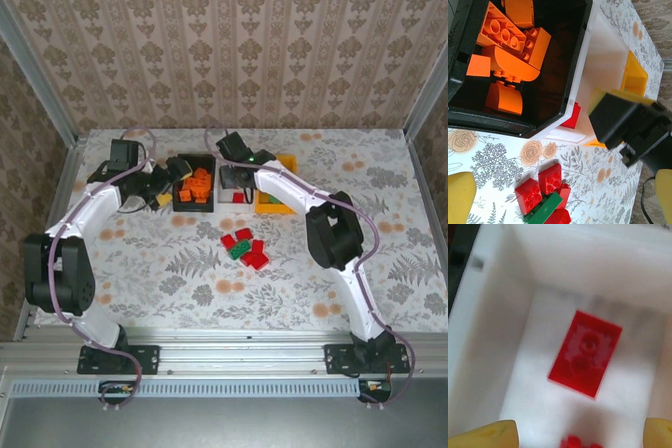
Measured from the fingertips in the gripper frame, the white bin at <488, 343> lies 4.5 cm left, 1.8 cm up and 3.9 cm forward.
